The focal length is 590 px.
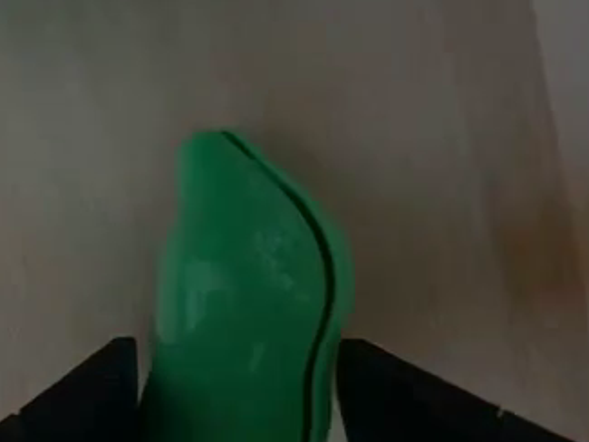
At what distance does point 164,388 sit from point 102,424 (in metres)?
0.018

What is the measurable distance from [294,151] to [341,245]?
0.020 m

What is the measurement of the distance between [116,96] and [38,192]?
0.023 metres

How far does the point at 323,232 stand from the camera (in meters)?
0.093

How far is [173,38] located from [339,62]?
29mm

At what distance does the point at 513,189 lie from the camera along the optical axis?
0.113 meters

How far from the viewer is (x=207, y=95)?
4.15 inches

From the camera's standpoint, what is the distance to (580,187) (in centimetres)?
11.4

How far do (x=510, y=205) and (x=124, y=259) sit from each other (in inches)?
2.78

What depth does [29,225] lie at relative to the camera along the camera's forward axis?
10.5cm

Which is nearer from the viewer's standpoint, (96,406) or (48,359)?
(96,406)

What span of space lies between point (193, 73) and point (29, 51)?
3.0cm

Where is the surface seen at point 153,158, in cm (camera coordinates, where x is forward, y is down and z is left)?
(10.6, -1.1, 2.6)

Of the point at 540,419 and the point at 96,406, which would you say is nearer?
the point at 96,406

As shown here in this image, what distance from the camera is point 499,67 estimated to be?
0.110 meters

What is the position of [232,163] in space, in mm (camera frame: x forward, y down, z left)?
(93, -9, 10)

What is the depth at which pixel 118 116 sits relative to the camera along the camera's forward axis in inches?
4.10

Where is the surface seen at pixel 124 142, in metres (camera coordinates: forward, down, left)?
(0.105, -0.014, 0.031)

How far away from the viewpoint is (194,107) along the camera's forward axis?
0.105 meters

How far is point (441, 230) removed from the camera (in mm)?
113

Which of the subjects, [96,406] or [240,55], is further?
[240,55]
